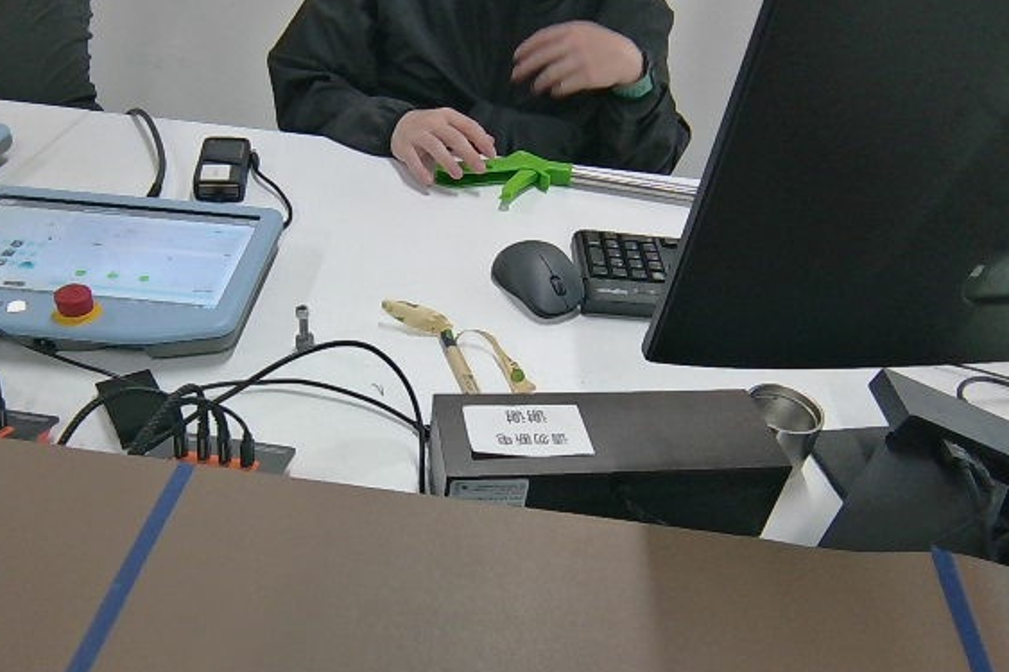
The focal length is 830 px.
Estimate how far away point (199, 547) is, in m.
0.405
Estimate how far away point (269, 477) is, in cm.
44.3
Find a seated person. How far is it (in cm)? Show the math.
Position in the image: (479, 58)
Edges: (269, 77), (669, 77)
Apparent span = 669 − 269 = 400 px
Physical span ≈ 52.2 cm
Depth = focal length × physical span ÷ apparent span = 830 × 52.2 ÷ 400 = 108.3 cm
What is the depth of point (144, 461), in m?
0.447
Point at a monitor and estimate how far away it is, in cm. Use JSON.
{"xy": [866, 165], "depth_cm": 41.2}
